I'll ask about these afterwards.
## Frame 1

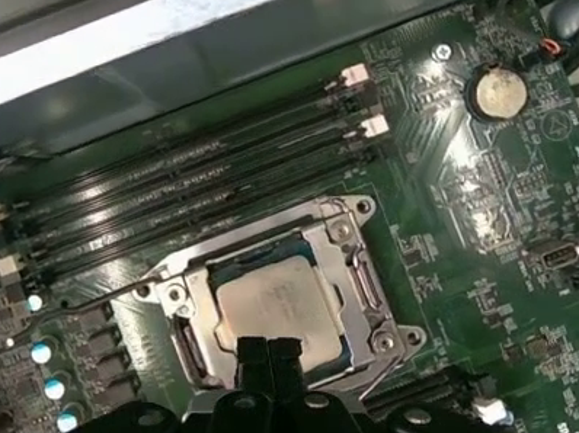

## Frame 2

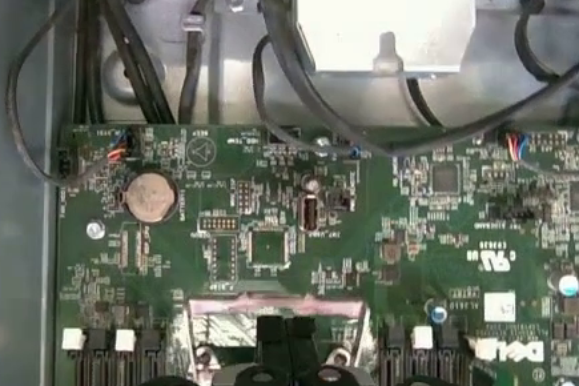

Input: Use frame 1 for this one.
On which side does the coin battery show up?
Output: right
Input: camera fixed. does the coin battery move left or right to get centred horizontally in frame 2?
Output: right
